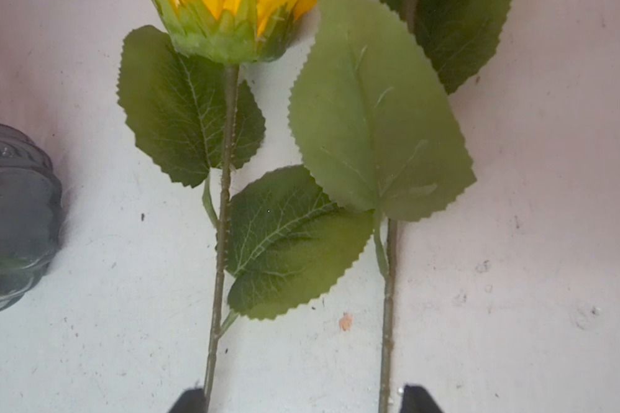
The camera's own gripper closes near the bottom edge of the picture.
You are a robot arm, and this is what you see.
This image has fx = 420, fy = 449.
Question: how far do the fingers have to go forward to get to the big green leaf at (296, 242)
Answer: 3.3 in.

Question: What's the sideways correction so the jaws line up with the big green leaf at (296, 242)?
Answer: Left by 0.2 in.

